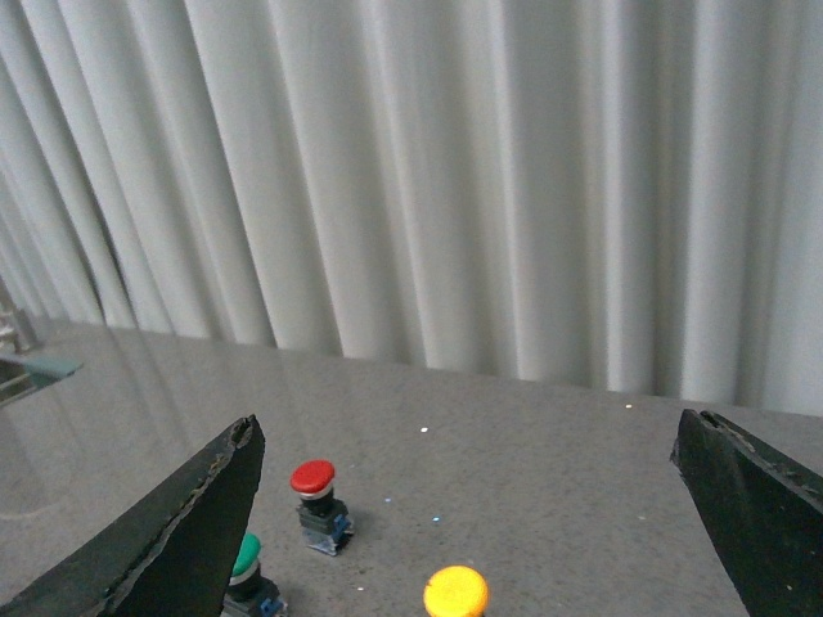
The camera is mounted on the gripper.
- If you widened the canvas to add room next to the yellow cap near <455, 591> on the side away from the red-capped button near <313, 476>, which edge would you extend, left or right?
(A) left
(B) right
- B
- To line the yellow cap near <455, 591> up vertically with the red-capped button near <313, 476> in the picture, must the yellow cap near <455, 591> slide to the left?
(A) no
(B) yes
- B
